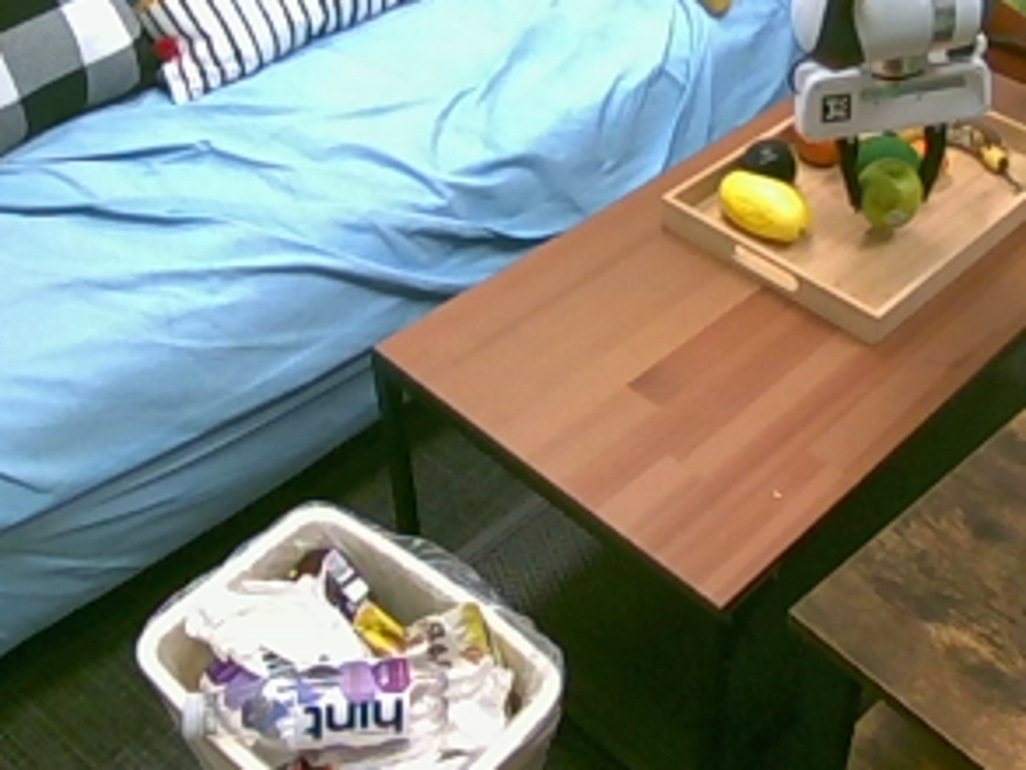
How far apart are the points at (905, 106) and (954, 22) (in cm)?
18.5
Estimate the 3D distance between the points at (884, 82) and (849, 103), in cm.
4.2
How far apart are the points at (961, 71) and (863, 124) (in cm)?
10.9
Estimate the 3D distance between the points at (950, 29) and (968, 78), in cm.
17.5
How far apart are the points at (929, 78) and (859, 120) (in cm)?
8.0
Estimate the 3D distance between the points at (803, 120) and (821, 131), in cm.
2.3
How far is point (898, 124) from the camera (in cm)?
141.1
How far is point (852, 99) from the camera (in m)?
1.392
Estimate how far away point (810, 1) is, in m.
1.224
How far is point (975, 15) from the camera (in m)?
1.231
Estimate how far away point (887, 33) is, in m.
1.213
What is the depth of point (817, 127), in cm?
140.0
